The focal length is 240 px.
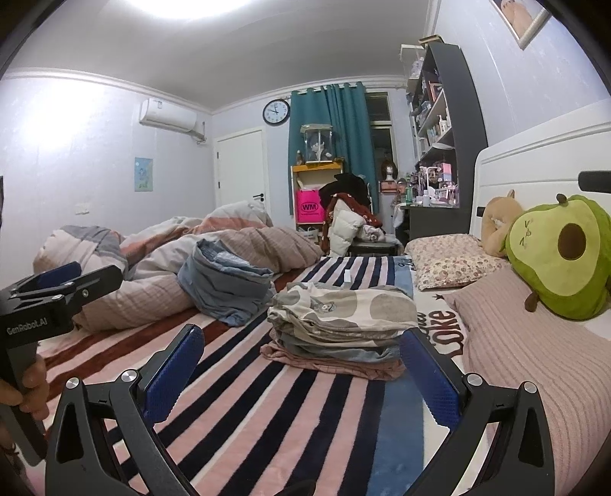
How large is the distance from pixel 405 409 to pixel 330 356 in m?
0.182

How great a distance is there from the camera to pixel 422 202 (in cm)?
146.3

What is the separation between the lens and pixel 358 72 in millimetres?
2263

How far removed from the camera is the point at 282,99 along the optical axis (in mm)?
2806

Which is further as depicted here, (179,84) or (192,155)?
(192,155)

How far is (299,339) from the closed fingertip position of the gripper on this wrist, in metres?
0.324

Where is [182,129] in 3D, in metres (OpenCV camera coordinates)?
(-1.629, -1.801, 2.594)

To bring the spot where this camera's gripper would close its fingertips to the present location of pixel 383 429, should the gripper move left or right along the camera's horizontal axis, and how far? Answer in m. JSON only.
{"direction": "right", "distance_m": 0.117}

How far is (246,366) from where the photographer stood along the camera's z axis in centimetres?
43.2

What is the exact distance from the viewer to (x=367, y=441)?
0.238 m

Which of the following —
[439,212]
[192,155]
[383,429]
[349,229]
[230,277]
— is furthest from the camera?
[192,155]

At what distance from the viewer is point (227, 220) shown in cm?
91.1

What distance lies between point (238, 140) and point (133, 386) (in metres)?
3.734

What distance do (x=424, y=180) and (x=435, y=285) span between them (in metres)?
1.611

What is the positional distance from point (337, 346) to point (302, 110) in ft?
10.378

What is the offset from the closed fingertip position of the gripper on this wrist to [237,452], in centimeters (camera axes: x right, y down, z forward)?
(-8.4, 22.1, 9.6)

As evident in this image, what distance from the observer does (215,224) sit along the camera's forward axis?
0.873 meters

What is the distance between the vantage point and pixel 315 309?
0.484 m

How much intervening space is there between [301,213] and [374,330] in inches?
100.76

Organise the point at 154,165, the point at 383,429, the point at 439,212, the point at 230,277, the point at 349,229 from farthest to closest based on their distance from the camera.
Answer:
the point at 154,165
the point at 349,229
the point at 439,212
the point at 230,277
the point at 383,429

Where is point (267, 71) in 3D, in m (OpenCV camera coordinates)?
(-0.404, -2.354, 2.216)

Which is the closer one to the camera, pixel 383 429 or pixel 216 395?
pixel 383 429

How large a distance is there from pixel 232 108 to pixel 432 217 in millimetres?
3385

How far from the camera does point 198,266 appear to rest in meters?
0.627

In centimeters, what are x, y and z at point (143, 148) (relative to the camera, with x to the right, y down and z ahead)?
(-186.9, -132.9, 211.2)

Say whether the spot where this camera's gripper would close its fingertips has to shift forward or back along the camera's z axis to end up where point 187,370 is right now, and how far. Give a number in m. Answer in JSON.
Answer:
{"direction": "back", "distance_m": 0.035}
